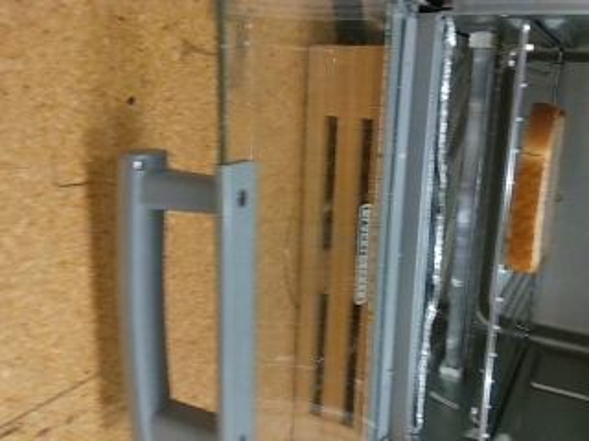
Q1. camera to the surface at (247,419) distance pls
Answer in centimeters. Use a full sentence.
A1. The distance from the camera to the surface at (247,419) is 23.2 cm.

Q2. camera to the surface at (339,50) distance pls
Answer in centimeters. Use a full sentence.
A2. The distance from the camera to the surface at (339,50) is 35.1 cm.

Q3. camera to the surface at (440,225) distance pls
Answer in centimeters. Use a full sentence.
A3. The distance from the camera to the surface at (440,225) is 36.2 cm.

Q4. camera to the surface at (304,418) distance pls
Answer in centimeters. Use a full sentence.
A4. The distance from the camera to the surface at (304,418) is 40.7 cm.

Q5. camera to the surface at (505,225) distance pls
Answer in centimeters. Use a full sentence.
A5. The distance from the camera to the surface at (505,225) is 32.8 cm.

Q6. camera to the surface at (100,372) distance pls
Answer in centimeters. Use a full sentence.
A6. The distance from the camera to the surface at (100,372) is 24.6 cm.

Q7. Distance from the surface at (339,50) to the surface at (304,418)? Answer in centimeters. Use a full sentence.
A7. Taking depth into account, the surface at (304,418) and the surface at (339,50) are 25.6 cm apart.

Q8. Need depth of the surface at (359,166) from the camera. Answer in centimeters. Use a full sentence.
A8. Along the camera's viewing axis, the surface at (359,166) is 35.3 cm out.

